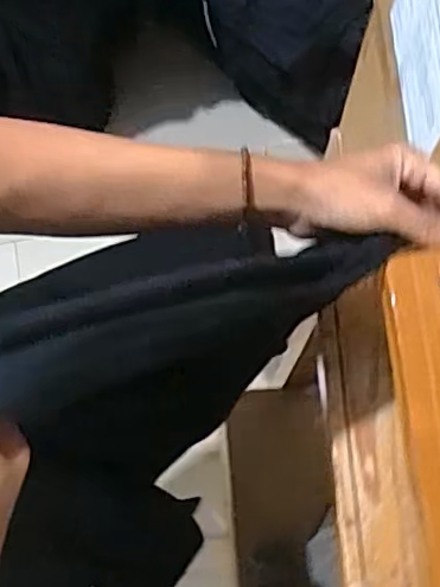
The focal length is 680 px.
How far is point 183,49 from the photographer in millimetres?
1176

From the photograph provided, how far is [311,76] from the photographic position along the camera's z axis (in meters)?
1.168

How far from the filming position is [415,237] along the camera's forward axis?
0.476 m

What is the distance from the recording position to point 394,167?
19.50 inches

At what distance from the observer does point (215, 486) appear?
1.145 meters

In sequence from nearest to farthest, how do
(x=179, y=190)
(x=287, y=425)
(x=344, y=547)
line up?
(x=179, y=190), (x=344, y=547), (x=287, y=425)

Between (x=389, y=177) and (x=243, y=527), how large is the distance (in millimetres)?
601

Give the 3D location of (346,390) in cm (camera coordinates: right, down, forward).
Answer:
(11.1, 8.7, 60.6)

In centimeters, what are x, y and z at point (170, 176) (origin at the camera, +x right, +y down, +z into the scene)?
(-3.5, -8.0, 48.1)

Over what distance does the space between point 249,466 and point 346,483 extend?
416 mm

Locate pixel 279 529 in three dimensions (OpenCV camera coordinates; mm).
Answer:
(80, 320, 905)

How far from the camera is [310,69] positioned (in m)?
1.156

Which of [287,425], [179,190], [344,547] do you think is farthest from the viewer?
[287,425]

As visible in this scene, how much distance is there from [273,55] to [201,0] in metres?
0.141

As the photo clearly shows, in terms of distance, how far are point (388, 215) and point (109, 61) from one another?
841mm

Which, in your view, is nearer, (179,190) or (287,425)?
(179,190)

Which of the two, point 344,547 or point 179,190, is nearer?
point 179,190

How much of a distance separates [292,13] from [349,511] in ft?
2.679

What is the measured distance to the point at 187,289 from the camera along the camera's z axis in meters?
0.407

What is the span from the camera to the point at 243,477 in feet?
3.128

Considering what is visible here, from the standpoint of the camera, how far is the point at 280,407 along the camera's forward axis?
37.20 inches

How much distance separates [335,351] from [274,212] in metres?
0.170
